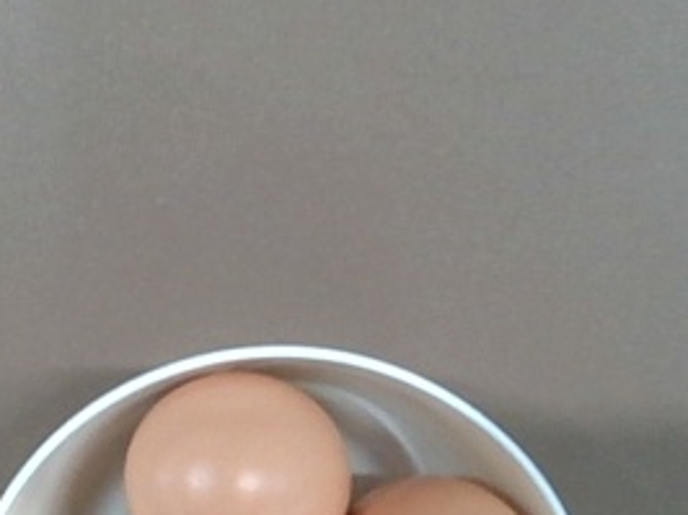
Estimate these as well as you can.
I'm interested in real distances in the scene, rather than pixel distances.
- Distance (pixel column 86, row 355, pixel column 508, row 109): 105 millimeters.
- depth to pixel column 503, row 65: 223 millimeters.
- pixel column 148, row 353 observed depth: 217 millimeters.
- pixel column 627, row 270 observed depth: 227 millimeters.
- pixel column 358, row 65 to pixel column 148, row 353 straight line: 76 millimeters.
- camera depth of pixel column 508, row 109: 224 millimeters.
- lens-to-pixel column 425, row 86 distance: 222 millimeters.
